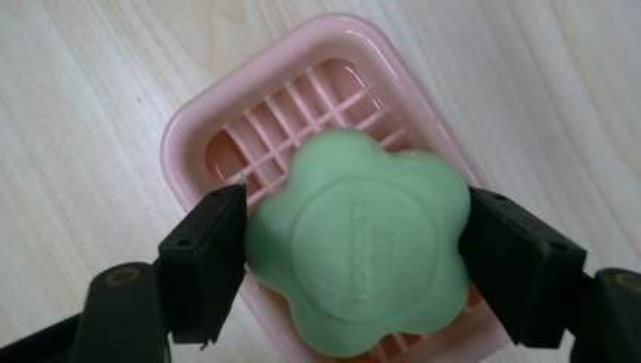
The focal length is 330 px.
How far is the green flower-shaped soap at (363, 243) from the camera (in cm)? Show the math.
Actual size ≈ 4.8 cm
Endpoints: (247, 241), (457, 245)
Size in the image = √((457 − 247)² + (245 − 241)²) = 210 px
Depth = focal length × actual size ÷ size in the image = 330 × 4.8 ÷ 210 = 7.5 cm
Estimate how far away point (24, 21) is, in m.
0.141
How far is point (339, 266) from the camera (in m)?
0.084
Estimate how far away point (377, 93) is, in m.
0.111
